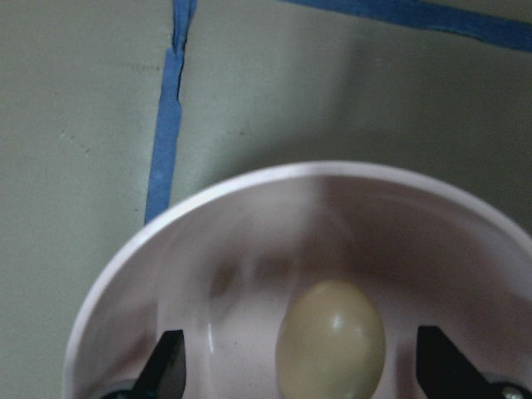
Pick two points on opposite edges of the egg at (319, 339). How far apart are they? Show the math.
Physical size ~ 4.1 cm
Endpoints: (277, 339), (384, 339)
Size in the image = 384 - 277 = 107 px
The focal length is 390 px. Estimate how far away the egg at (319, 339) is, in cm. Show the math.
Depth = focal length * physical size / size in the image = 390 * 4.1 / 107 = 14.9 cm
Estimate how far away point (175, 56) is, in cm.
15.5
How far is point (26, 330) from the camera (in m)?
0.19
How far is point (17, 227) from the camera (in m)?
0.17
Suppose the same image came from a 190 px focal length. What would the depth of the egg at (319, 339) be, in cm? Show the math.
Depth = focal length * physical size / size in the image = 190 * 4.1 / 107 = 7.3 cm
